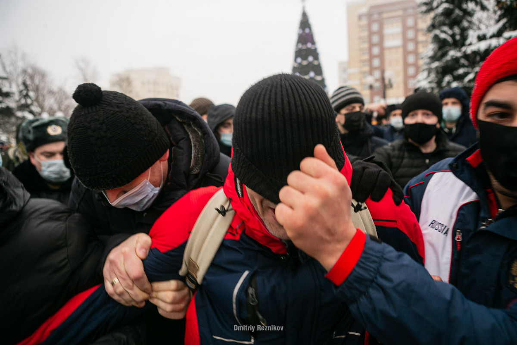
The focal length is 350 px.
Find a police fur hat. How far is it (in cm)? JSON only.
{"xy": [43, 131], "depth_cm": 152.9}
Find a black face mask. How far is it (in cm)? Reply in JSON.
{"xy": [419, 132], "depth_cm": 167.0}
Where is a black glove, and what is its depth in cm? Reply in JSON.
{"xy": [373, 181], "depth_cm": 76.8}
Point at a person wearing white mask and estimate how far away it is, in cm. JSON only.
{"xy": [45, 160], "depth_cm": 153.3}
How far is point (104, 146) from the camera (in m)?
0.89
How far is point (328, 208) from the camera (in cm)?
51.9
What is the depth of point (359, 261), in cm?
55.5
